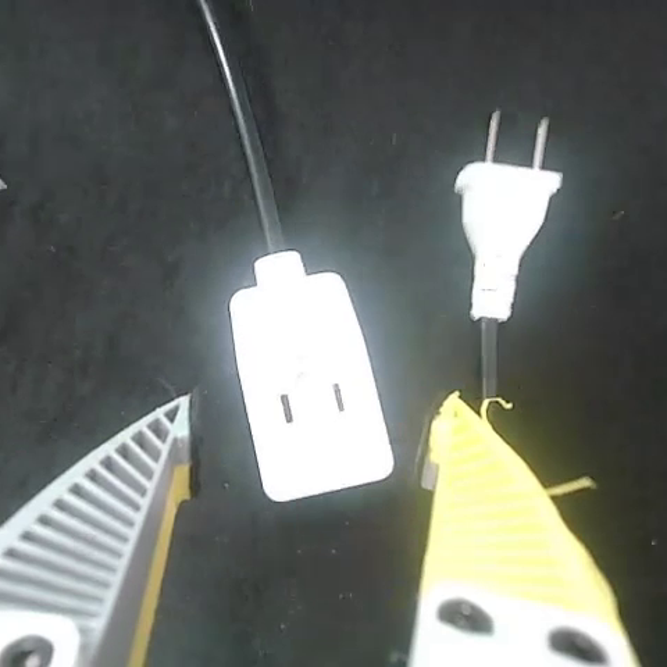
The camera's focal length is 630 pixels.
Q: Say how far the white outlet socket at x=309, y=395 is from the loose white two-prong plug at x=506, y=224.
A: Roughly 7.1 cm
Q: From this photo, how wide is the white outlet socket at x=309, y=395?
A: Roughly 3.0 cm
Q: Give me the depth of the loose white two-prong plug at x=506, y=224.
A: Roughly 16.2 cm
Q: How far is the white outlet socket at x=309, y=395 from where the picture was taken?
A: Roughly 13.8 cm
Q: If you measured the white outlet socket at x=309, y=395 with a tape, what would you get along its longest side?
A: Roughly 5.5 cm
